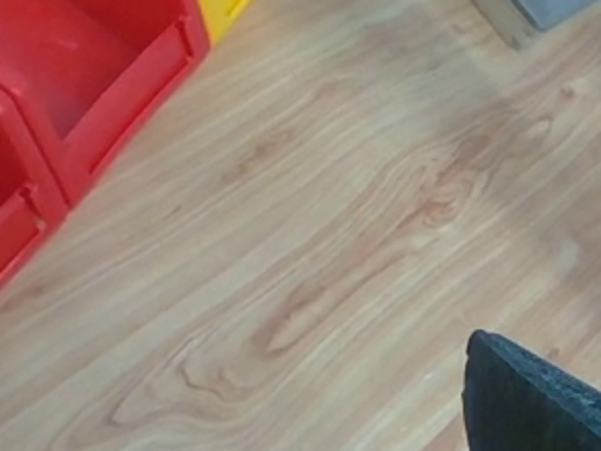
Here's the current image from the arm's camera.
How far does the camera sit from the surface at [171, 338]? around 41.3 centimetres
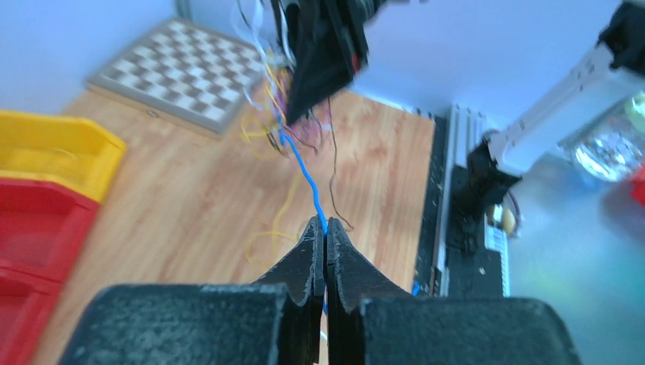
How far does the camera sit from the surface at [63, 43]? around 57.0 centimetres
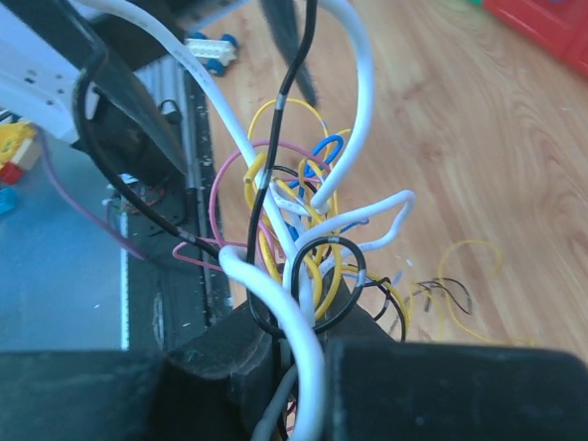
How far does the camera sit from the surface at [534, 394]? around 3.0 centimetres
